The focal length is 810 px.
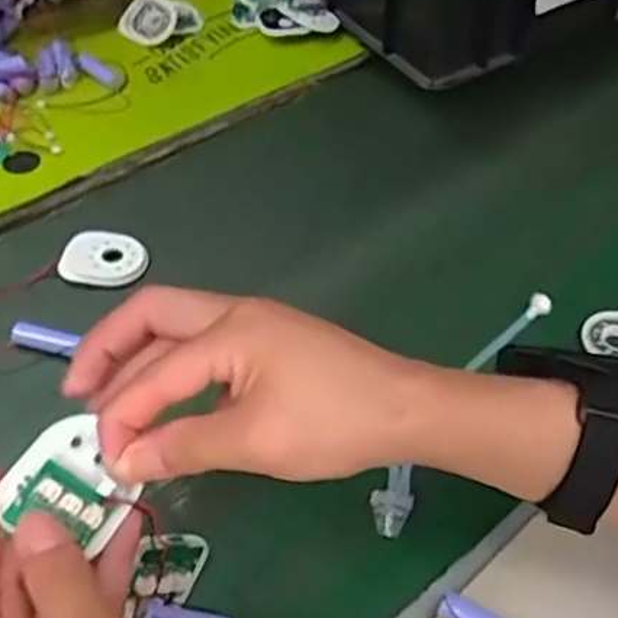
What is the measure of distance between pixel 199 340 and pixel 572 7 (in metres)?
0.61

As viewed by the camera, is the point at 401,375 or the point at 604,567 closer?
the point at 401,375

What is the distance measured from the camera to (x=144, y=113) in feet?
2.38

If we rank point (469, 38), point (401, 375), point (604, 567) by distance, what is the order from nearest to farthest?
1. point (401, 375)
2. point (604, 567)
3. point (469, 38)

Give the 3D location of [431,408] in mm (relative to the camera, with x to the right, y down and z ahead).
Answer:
(51, 41, 327)

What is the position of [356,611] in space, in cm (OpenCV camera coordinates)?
(2.7, 16.8, 44.6)

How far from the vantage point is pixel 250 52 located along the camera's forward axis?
2.563 feet

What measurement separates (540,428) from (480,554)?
0.13 m

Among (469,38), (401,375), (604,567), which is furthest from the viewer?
(469,38)

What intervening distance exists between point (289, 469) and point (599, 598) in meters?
0.21

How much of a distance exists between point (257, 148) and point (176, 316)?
0.49 meters

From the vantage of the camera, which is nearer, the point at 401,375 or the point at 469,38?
the point at 401,375

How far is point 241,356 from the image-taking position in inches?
12.74

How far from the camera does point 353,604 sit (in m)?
0.45

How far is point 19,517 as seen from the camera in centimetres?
32.9

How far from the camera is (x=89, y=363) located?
0.36 meters

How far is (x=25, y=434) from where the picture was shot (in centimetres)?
51.2

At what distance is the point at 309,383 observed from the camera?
0.32 meters

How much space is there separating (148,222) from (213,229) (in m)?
0.07

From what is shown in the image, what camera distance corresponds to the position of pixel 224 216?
852mm

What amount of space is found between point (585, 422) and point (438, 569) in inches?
6.67

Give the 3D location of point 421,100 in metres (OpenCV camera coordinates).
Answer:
(0.111, -0.202, 0.786)
